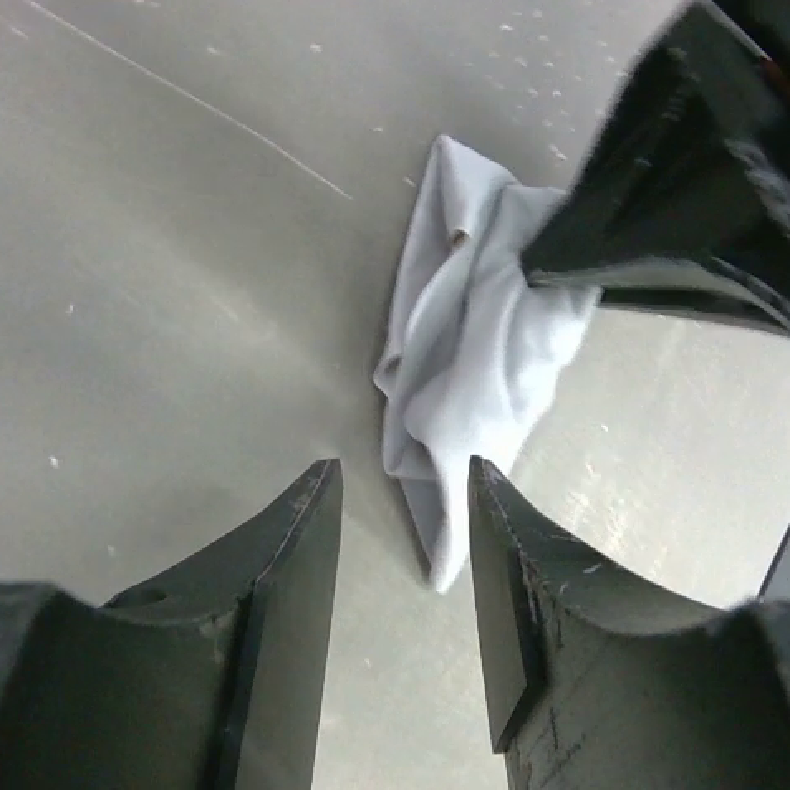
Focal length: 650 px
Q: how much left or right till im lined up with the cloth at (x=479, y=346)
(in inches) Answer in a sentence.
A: That's 1 inch right.
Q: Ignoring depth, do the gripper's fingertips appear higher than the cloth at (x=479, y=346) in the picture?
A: No.
